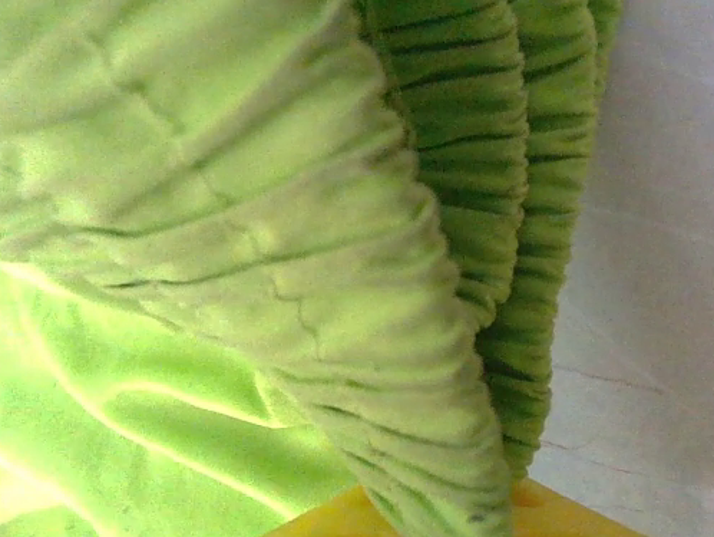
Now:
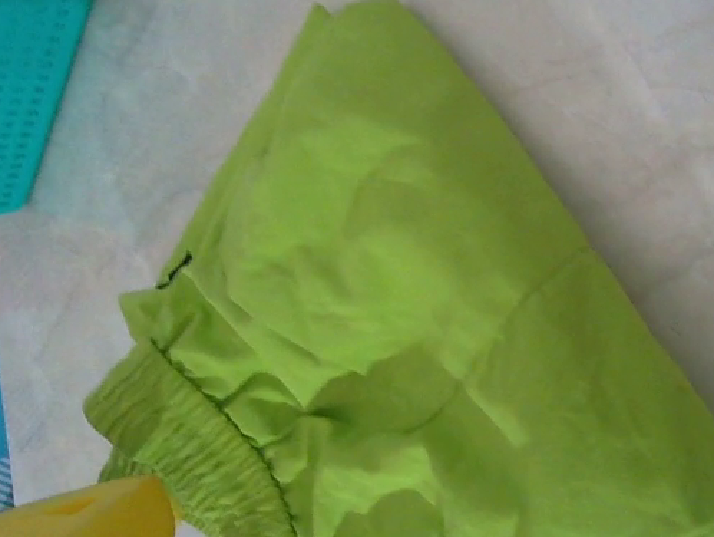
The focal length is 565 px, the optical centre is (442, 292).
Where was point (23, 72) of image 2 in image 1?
out of view
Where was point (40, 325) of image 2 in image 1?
out of view
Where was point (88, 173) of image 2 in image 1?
out of view
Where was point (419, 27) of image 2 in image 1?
out of view
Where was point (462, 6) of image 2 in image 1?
out of view
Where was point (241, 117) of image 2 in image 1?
out of view
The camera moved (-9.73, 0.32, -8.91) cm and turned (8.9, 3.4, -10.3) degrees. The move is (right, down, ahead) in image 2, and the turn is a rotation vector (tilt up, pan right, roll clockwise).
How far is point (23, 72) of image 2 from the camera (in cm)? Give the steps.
Match in image 1: out of view, so can't triangulate
Depth: about 38.1 cm
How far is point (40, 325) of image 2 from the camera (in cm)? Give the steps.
Match in image 1: out of view, so can't triangulate
Depth: about 49.7 cm
